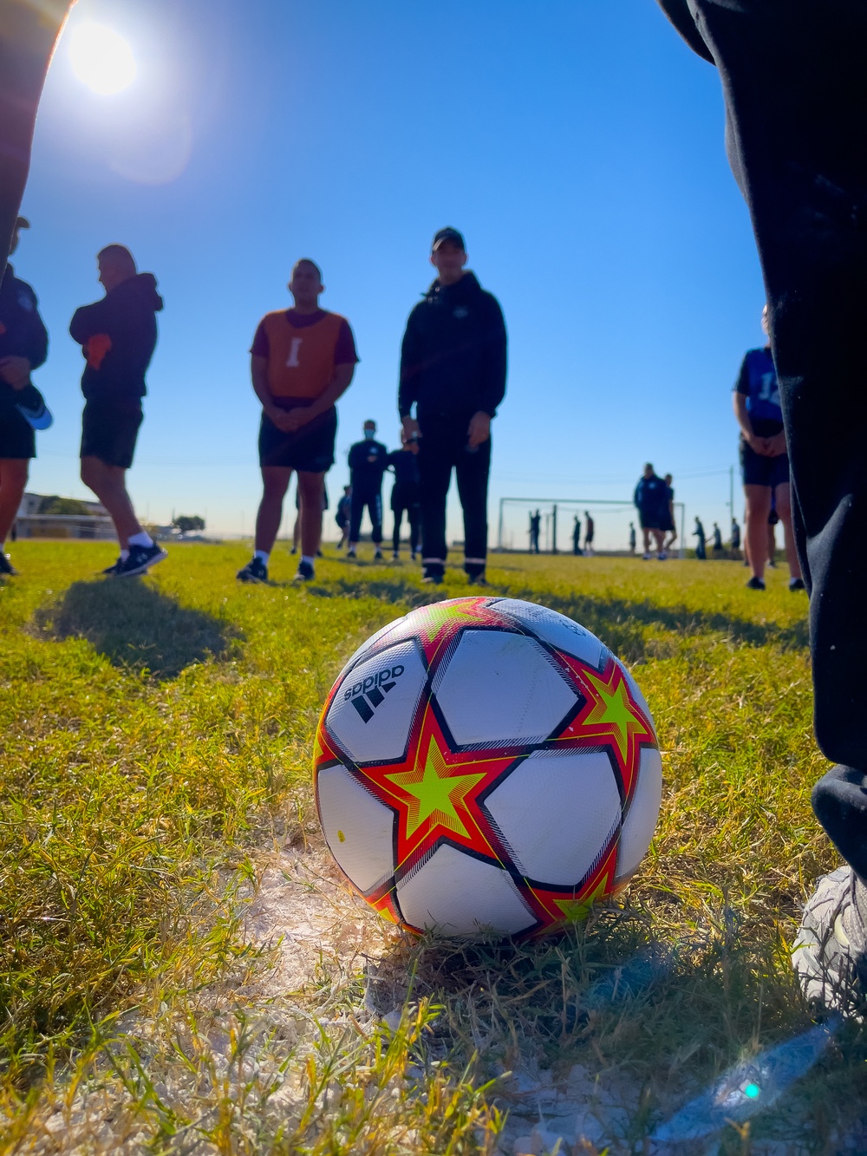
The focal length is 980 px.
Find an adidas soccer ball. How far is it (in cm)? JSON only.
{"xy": [487, 771], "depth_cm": 61.1}
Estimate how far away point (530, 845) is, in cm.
60.7
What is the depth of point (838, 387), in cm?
57.4
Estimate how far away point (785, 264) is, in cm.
58.4
